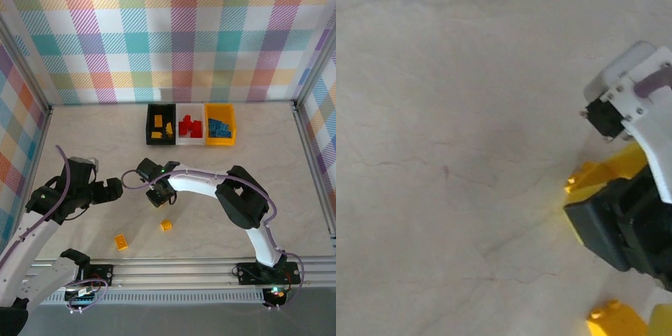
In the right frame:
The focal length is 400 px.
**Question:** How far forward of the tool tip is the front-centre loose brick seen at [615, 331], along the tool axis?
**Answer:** 14 centimeters more.

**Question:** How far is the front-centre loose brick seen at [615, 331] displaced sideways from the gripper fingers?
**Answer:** Probably 11 centimeters to the right.

